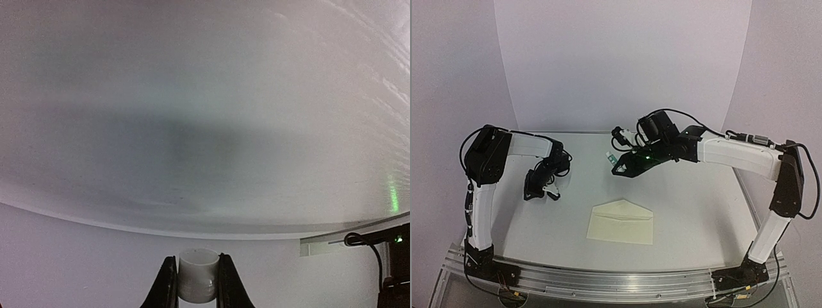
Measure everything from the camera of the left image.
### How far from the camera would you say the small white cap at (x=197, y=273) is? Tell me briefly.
Maybe 6.7 cm.

